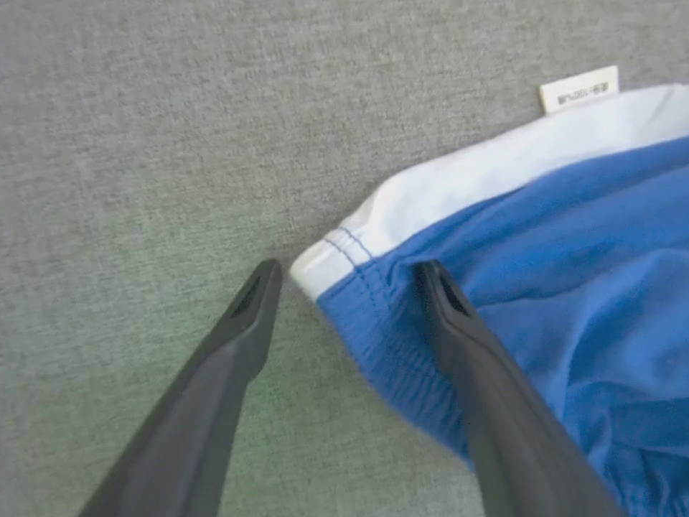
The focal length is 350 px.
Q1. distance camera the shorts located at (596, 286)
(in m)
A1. 0.099

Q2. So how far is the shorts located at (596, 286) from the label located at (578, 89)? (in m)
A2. 0.058

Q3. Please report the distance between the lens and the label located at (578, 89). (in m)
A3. 0.101

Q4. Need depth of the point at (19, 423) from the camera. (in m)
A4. 0.097

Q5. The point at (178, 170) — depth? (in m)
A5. 0.093

